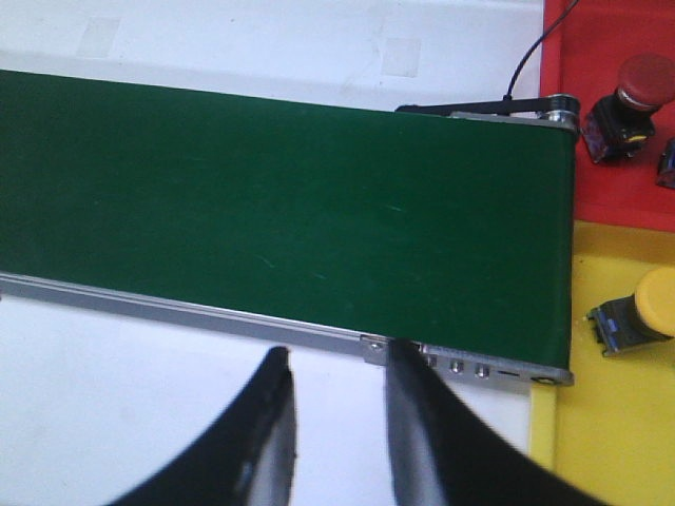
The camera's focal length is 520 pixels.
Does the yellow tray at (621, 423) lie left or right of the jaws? right
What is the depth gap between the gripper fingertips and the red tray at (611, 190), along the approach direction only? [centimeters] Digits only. 27.5
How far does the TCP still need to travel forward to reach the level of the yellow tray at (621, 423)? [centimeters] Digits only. 16.6
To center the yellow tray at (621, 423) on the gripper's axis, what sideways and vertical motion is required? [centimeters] right: 17.2, then down: 14.7
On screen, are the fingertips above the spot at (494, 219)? no
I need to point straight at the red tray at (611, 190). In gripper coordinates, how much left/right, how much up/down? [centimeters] right: 19.7, then down: 2.9
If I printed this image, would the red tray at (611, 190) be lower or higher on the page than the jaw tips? higher
